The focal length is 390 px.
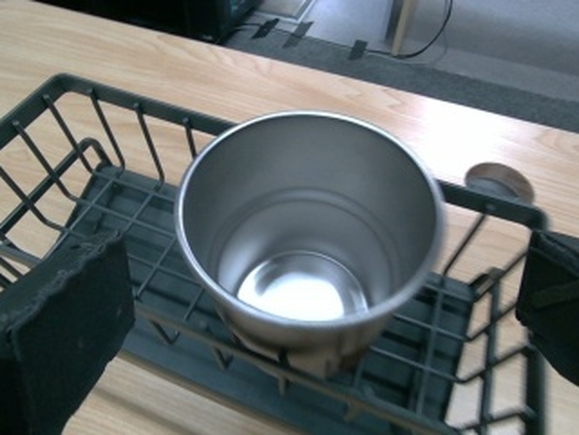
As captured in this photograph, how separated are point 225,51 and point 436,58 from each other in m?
1.351

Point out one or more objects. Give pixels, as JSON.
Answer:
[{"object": "wire basket", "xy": [18, 173]}]

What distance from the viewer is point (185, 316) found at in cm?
19.8

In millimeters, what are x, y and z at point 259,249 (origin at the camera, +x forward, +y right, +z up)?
(165, -12, -13)

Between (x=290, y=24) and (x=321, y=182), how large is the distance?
1.662 m

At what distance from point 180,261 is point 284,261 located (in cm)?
7.4

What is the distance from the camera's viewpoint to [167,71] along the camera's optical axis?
1.202 ft

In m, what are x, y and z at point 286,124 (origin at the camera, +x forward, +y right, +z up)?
(0.135, -0.001, 0.032)

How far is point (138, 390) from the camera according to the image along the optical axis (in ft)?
0.676

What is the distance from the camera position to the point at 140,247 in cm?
21.9

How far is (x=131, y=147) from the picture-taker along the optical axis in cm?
31.1

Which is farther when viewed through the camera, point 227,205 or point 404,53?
point 404,53

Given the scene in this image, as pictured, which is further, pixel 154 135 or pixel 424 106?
pixel 424 106

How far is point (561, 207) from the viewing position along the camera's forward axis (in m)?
0.278

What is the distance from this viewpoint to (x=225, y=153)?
0.426ft

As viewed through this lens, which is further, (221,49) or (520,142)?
(221,49)

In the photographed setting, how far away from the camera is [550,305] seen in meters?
0.074

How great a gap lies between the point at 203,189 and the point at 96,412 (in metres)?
0.149
